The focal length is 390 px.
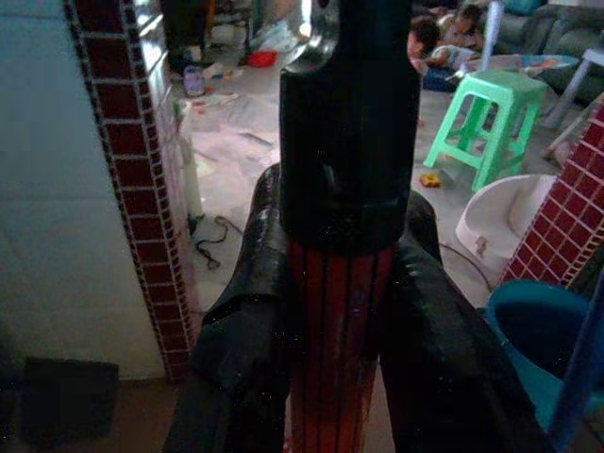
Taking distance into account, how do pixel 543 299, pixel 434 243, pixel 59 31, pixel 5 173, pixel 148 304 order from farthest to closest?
1. pixel 543 299
2. pixel 148 304
3. pixel 5 173
4. pixel 59 31
5. pixel 434 243

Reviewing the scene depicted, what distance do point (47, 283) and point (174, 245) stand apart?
0.238 metres

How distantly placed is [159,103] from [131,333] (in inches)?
18.48

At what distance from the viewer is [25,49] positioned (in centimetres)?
43.3

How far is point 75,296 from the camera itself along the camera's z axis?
0.684 metres

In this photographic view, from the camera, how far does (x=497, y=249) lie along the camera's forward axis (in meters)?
1.246

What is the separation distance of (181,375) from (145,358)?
0.089 metres

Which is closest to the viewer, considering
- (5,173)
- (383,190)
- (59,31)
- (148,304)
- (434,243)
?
(383,190)

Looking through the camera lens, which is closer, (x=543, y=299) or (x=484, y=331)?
(x=484, y=331)

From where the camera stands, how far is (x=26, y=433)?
0.725 meters

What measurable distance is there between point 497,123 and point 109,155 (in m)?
1.455

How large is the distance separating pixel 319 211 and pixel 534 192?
148.5cm

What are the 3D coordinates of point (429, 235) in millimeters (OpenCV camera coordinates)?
(30, 3, 93)

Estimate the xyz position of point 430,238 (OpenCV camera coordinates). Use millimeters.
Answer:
(30, 3, 92)

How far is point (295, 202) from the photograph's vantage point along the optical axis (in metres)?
0.062

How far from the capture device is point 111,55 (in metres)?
0.443

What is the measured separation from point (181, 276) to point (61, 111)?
0.320m

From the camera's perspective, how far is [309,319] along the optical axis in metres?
0.073

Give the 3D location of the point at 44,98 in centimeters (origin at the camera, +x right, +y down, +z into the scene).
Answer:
(-31.7, -15.2, 46.6)

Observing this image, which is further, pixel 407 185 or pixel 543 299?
pixel 543 299

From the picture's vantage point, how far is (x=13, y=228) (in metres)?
0.580

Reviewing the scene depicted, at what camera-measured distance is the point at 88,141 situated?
0.502m

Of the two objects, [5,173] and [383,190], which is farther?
[5,173]
